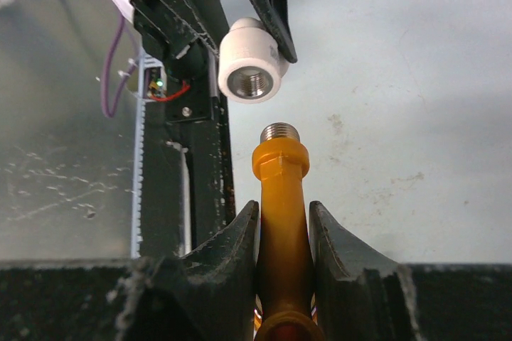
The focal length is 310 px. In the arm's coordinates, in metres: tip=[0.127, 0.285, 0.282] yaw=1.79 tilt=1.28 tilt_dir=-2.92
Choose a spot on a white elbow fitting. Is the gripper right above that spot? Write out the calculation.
White elbow fitting: pixel (253, 67)
Spot straight below the gripper: (284, 207)
Error right in the picture ≈ -0.017 m
Error up in the picture ≈ 0.081 m
Picture right, in the arm's axes = (cos(yaw), sin(yaw)) = (cos(1.79), sin(1.79)) = (-0.217, 0.976)
Picture up, in the arm's axes = (-sin(yaw), cos(yaw)) = (-0.976, -0.217)
Move = error right × picture right + error up × picture up = -0.017 × (-0.217, 0.976) + 0.081 × (-0.976, -0.217) = (-0.075, -0.034) m
New position = tip + move = (0.127, 0.285) + (-0.075, -0.034) = (0.052, 0.251) m
Distance to move = √((-0.075)² + (-0.034)²) = 0.082 m
Lined up (within 0.02 m)? 0.082 ≥ 0.02, so no
